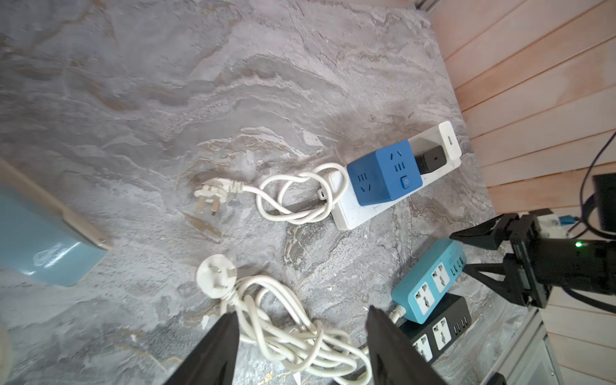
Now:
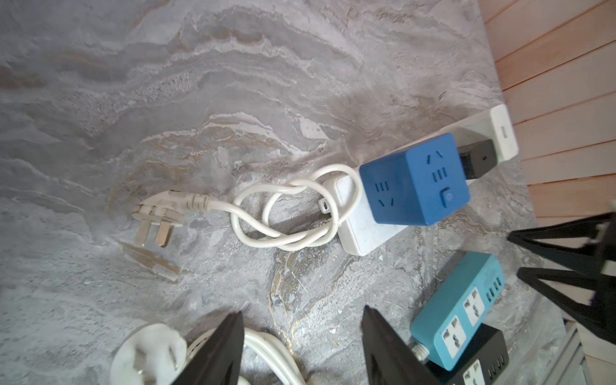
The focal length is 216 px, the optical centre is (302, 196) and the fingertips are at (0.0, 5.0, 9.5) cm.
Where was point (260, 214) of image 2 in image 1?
[276, 198]
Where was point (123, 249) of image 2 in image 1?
[185, 217]
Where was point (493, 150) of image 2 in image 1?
[442, 153]
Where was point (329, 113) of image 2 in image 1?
[324, 127]
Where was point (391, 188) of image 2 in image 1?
[368, 178]
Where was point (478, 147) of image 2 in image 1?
[431, 150]
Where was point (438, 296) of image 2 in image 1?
[413, 269]
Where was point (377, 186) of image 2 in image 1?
[359, 177]
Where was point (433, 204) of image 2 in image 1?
[395, 186]
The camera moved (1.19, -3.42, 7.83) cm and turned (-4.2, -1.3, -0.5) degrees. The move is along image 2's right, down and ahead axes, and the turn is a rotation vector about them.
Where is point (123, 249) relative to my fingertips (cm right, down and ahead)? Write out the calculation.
Match in image 1: (185, 217)
Lens distortion: small
Without the rotation = (185, 217) rotated by (4.2, 1.3, 0.5) degrees = (192, 200)
Parallax in x = 192 - 123 = 69 px
Pixels from centre = 192 - 302 = -110 px
Depth = (focal length · move right - pixels from centre · move ahead) / parallax = (216 · 1.19 - (-110) · 7.83) / 69 = (257.04 - (-861.3)) / 69 = 1118.34 / 69 = 16.2 cm
Right of the camera ≈ -13.5 cm
Down from the camera ≈ 3.7 cm
Offset = (right, down, depth) - fingertips = (-13.5, 3.7, 16.2) - (0.0, 5.0, 9.5) = (-13.5, -1.3, 6.7) cm
Between the fingers? no
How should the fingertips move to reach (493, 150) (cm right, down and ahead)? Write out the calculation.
Match in image 1: (442, 153)
Lens distortion: small
Without the rotation = (442, 153) rotated by (4.2, 1.3, 0.5) degrees = (452, 137)
Parallax in x = 452 - 493 = -41 px
Pixels from centre = 452 - 302 = 150 px
Depth = (focal length · move right - pixels from centre · move ahead) / parallax = (216 · 1.19 - 150 · 7.83) / (-41) = (257.04 - 1174.5) / (-41) = -917.46 / (-41) = 22.4 cm
Right of the camera ≈ 19.9 cm
Down from the camera ≈ -4.4 cm
Offset = (right, down, depth) - fingertips = (19.9, -4.4, 22.4) - (0.0, 5.0, 9.5) = (19.9, -9.4, 12.9) cm
Between the fingers? no
